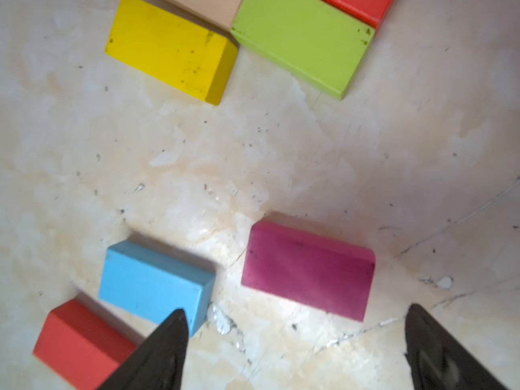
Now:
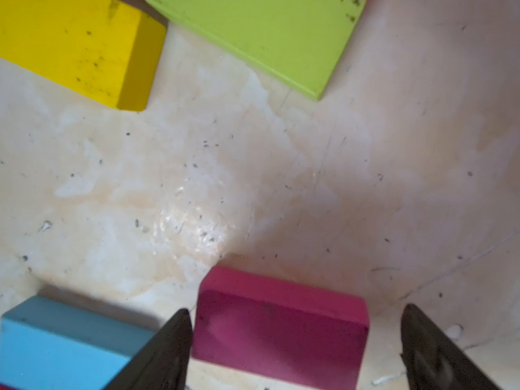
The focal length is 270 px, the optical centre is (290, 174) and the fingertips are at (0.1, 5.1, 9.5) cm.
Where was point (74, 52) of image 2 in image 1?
[181, 63]
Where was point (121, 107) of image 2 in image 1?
[207, 101]
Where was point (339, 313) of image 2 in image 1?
[353, 253]
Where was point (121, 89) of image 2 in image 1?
[209, 87]
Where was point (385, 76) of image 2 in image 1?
[390, 83]
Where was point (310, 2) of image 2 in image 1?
[337, 32]
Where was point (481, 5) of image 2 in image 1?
[459, 34]
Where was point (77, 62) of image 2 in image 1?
[182, 70]
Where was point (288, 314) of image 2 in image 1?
[315, 252]
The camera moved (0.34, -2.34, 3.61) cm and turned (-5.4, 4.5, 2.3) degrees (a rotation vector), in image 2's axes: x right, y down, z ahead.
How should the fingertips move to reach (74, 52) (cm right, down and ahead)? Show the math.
In image 1: (181, 63)
Lens distortion: small
Without the rotation = (181, 63) rotated by (5.4, -4.5, -2.3) degrees = (144, 32)
Parallax in x = 144 - 74 = 70 px
Pixels from centre = 144 - 290 = -146 px
Depth = (focal length * move right - pixels from centre * move ahead) / parallax = (270 * 0.34 - (-146) * 3.61) / 70 = (91.8 - (-527.06)) / 70 = 618.86 / 70 = 8.8 cm
Right of the camera ~ -7.1 cm
Down from the camera ~ -3.7 cm
Offset = (right, down, depth) - fingertips = (-7.1, -3.7, 8.8) - (0.1, 5.1, 9.5) = (-7.2, -8.8, -0.7) cm
If I closed now, would that point be between the fingertips? no
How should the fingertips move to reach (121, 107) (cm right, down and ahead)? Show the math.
In image 1: (207, 101)
Lens distortion: small
Without the rotation = (207, 101) rotated by (5.4, -4.5, -2.3) degrees = (177, 74)
Parallax in x = 177 - 121 = 56 px
Pixels from centre = 177 - 290 = -113 px
Depth = (focal length * move right - pixels from centre * move ahead) / parallax = (270 * 0.34 - (-113) * 3.61) / 56 = (91.8 - (-407.93)) / 56 = 499.73 / 56 = 8.9 cm
Right of the camera = (x - centre x) * depth / focal length = (121 - 290) * 8.9 / 270 = -5.6 cm
Down from the camera = (y - centre y) * depth / focal length = (107 - 174) * 8.9 / 270 = -2.2 cm
Offset = (right, down, depth) - fingertips = (-5.6, -2.2, 8.9) - (0.1, 5.1, 9.5) = (-5.7, -7.3, -0.6) cm
If I closed now, would that point be between the fingertips? no
